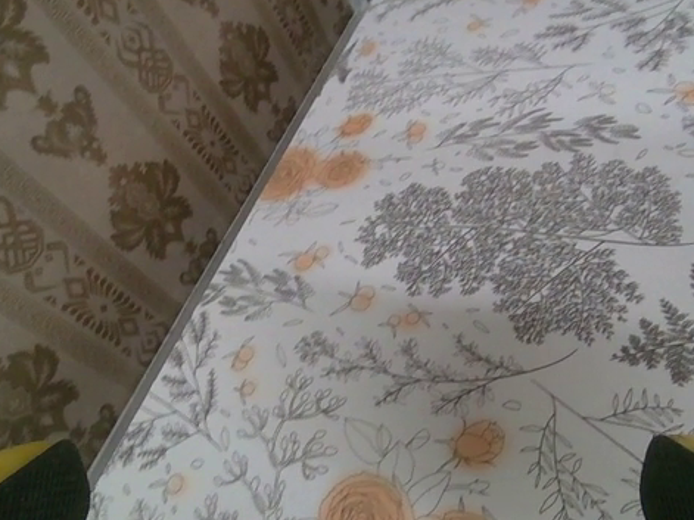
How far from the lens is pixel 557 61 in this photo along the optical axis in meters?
0.34

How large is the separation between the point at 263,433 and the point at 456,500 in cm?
9.6

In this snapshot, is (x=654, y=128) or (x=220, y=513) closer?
(x=220, y=513)

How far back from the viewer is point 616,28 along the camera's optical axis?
0.33 m

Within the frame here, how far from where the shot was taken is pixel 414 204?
31.6 cm

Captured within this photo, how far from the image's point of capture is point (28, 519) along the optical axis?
8.0 centimetres

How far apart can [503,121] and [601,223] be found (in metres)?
0.09

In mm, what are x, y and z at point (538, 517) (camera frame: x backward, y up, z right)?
(-206, -93, 69)

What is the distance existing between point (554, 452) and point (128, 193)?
0.29 metres

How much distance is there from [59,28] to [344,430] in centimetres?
26.3

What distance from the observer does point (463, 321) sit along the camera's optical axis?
262 millimetres

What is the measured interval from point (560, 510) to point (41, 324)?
11.13 inches

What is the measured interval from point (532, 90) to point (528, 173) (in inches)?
2.53

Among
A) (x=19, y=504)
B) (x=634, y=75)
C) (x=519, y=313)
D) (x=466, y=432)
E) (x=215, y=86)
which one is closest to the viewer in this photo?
(x=19, y=504)

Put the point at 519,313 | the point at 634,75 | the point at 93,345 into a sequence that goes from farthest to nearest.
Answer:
the point at 93,345
the point at 634,75
the point at 519,313

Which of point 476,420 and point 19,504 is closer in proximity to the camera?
point 19,504

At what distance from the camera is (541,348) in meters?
0.24

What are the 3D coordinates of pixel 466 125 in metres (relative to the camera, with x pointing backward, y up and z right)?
(-0.335, 0.078, 0.070)

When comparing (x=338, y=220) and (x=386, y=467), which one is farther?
(x=338, y=220)

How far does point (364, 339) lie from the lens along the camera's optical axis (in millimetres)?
278

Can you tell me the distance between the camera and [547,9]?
14.46 inches

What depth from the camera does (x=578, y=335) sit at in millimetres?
238

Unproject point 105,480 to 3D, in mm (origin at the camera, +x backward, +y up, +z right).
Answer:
(-289, -111, -122)
